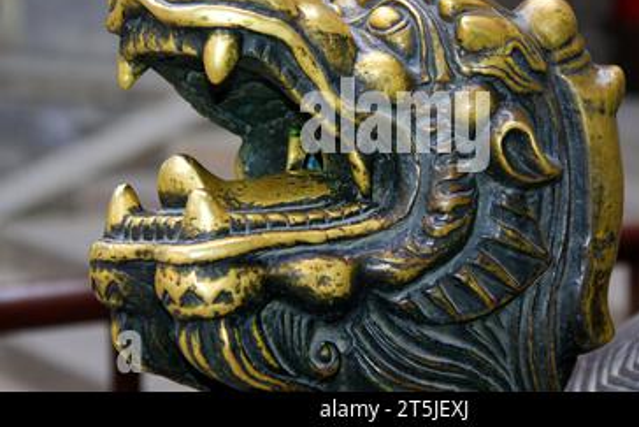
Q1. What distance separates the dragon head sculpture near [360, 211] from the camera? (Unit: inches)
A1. I'd estimate 50.1 inches.

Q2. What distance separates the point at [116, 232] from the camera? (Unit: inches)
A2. I'd estimate 49.9 inches.

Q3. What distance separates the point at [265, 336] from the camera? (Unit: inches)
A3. I'd estimate 49.6 inches.

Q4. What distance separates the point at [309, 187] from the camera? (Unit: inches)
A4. I'd estimate 50.8 inches.

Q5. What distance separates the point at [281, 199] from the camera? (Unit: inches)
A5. I'd estimate 50.2 inches.

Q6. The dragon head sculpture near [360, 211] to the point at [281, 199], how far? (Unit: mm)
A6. Looks like 51 millimetres.

